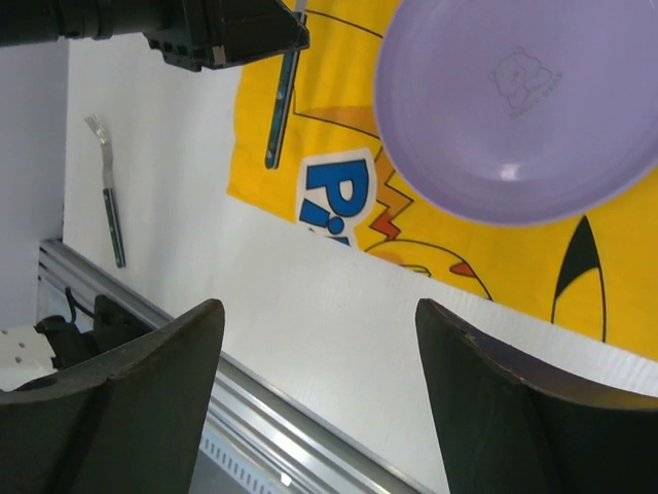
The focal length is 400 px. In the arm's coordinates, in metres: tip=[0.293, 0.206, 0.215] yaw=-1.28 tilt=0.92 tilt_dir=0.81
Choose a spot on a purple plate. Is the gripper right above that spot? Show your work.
Purple plate: at (517, 105)
Going straight down, the gripper lands at: (459, 253)
Offset right in the image ~ 0.037 m
Offset up in the image ~ 0.108 m
Image right, in the arm's axes = (cos(yaw), sin(yaw)) = (cos(-1.28), sin(-1.28)) = (0.287, -0.958)
Image up, in the arm's axes = (-sin(yaw), cos(yaw)) = (0.958, 0.287)
Move = offset right * image right + offset up * image up = 0.037 * (0.287, -0.958) + 0.108 * (0.958, 0.287) = (0.114, -0.004) m
Goal = tip + move = (0.293, 0.206) + (0.114, -0.004) = (0.407, 0.202) m
Length of the move = sqrt(0.114**2 + (-0.004)**2) = 0.114 m
Lined up (within 0.02 m)? 0.114 >= 0.02, so no
